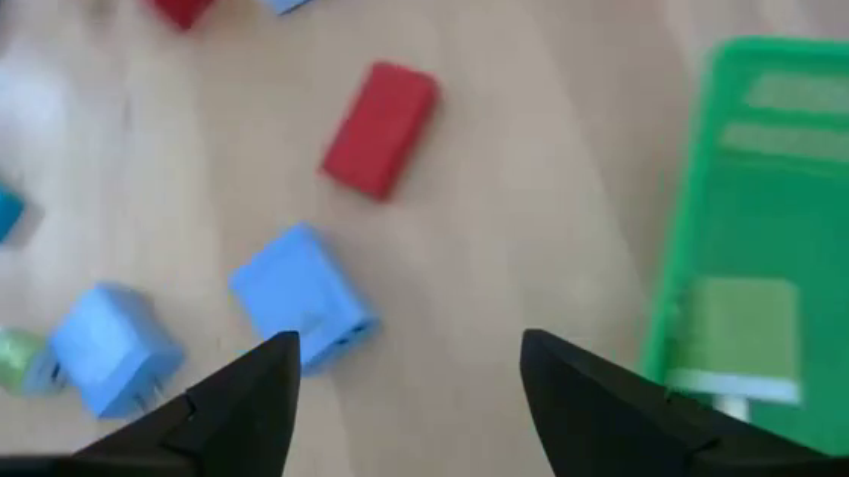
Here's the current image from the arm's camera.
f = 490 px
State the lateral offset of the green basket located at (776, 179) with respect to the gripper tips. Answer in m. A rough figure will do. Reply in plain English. The TCP must translate sideways to align with the green basket located at (776, 179), by 0.15m to the right.
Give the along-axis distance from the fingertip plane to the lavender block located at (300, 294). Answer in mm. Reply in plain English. To be level with the lavender block located at (300, 294), the gripper must still advance 105mm.
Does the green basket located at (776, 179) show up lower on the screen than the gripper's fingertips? No.
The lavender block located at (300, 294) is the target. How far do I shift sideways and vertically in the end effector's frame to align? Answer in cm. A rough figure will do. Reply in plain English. In the end effector's frame, pointing the fingers straight at the lavender block located at (300, 294) calls for a shift of 4cm to the left and 3cm down.
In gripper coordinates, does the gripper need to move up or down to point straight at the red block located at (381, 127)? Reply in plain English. For pointing at the red block located at (381, 127), the required vertical shift in gripper coordinates is up.
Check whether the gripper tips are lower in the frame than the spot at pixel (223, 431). No.
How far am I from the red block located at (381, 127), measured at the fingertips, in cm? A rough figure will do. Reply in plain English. The gap from the gripper tips to the red block located at (381, 127) is around 15cm.
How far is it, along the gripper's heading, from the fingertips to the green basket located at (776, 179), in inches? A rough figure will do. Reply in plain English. The green basket located at (776, 179) lies ahead of the gripper tips, along the gripper axis, by 4in.
